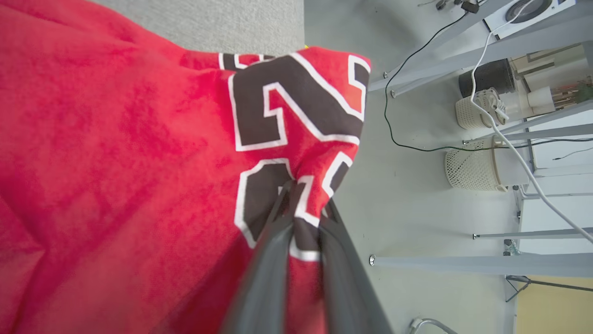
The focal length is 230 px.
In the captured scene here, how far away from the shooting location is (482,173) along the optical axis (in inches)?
48.90

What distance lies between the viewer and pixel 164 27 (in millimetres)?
142

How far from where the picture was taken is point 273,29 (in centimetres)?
19.8

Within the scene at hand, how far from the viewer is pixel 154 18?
0.453 feet

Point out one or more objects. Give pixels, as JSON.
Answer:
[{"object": "garment", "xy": [116, 139]}]

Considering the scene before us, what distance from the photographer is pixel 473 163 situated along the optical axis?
1.26 m

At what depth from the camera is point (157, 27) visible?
5.46 inches

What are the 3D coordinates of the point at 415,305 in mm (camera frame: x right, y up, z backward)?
(534, -618, -985)

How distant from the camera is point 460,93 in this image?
1.69 metres

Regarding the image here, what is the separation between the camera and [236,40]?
0.18 meters
